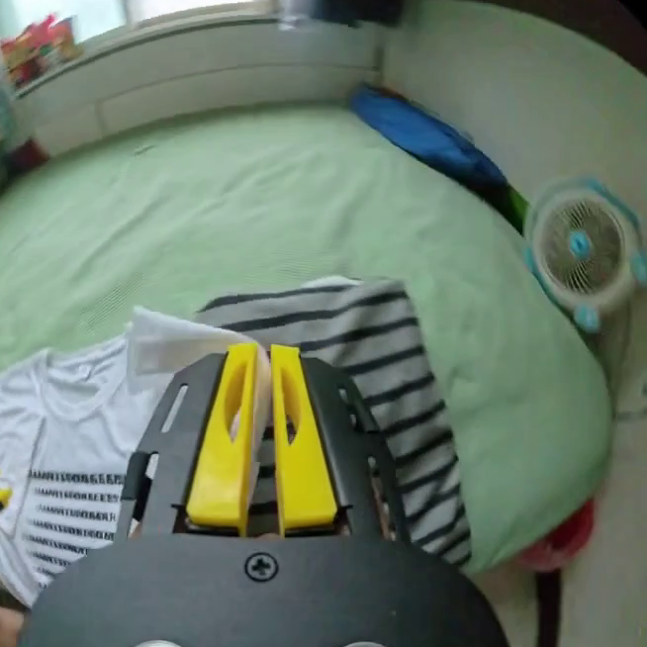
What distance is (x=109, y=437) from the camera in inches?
11.22

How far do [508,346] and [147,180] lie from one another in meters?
0.97

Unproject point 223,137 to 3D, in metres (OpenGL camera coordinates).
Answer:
(-0.322, 0.681, -0.835)

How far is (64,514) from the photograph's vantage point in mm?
212

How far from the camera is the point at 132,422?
0.985ft

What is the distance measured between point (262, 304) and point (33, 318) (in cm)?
53.6

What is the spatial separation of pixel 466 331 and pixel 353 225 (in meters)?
0.30

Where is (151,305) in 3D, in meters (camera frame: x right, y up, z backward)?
(-0.287, 0.038, -0.409)

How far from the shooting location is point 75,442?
27.2cm

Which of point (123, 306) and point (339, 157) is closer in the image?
point (123, 306)

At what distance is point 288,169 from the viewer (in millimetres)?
694

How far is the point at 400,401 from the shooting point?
0.29m

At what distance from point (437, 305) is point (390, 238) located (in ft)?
0.56

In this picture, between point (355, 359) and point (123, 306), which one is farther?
point (123, 306)

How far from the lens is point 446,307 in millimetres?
462

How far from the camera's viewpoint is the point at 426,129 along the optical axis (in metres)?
0.77

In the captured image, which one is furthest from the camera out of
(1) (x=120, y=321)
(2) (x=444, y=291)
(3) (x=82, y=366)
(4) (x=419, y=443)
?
(2) (x=444, y=291)

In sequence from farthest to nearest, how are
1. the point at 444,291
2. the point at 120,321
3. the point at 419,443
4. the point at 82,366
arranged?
the point at 444,291 > the point at 120,321 > the point at 82,366 > the point at 419,443

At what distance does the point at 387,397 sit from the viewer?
0.29 meters

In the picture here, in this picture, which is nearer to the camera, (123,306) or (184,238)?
(123,306)

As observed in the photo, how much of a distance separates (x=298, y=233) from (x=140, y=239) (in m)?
0.34

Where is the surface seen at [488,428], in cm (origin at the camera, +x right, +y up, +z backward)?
(25.0, -14.4, -36.1)

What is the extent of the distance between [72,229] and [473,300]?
0.96 metres
